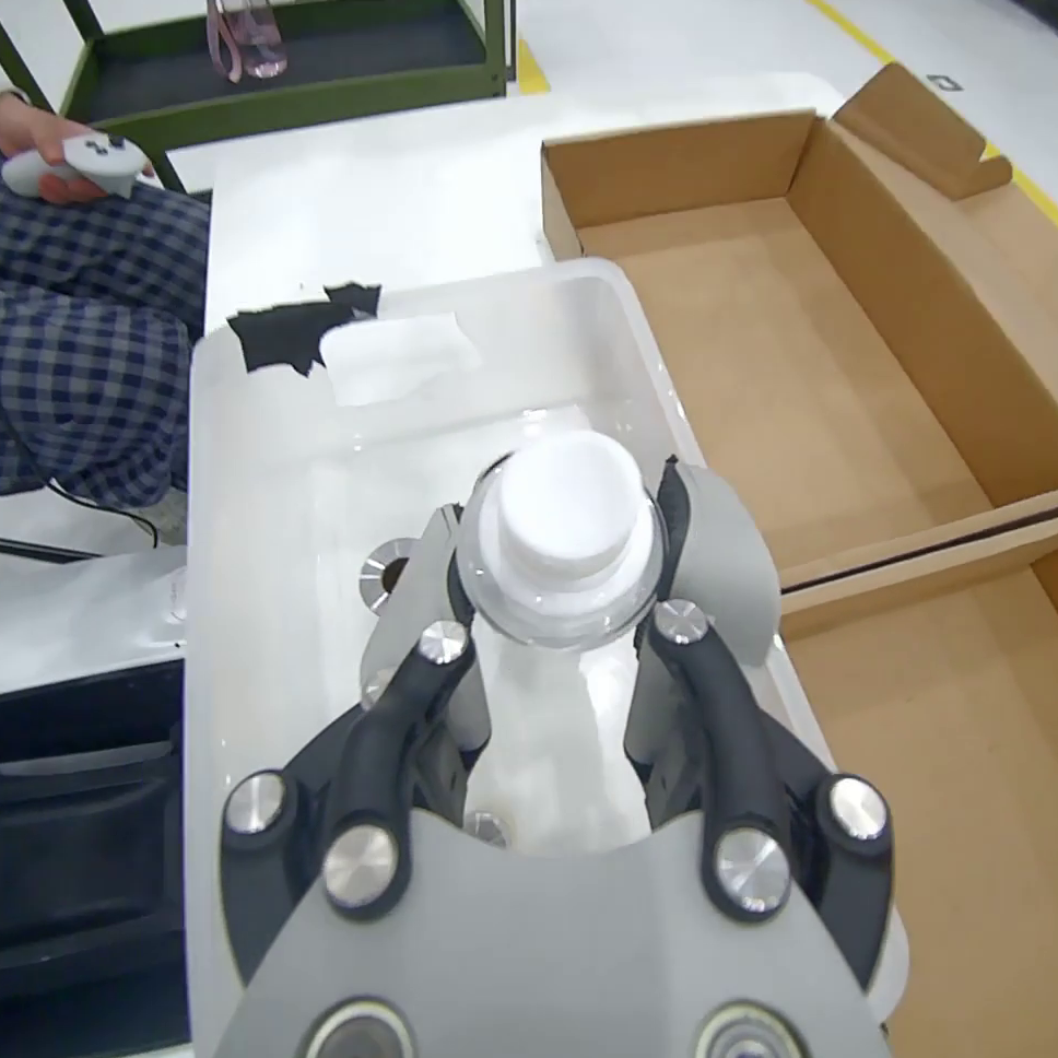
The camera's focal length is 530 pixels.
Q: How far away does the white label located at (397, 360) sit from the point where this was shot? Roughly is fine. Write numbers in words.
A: Two hundred sixty-three millimetres
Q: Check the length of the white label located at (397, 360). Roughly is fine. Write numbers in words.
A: Seventy-one millimetres
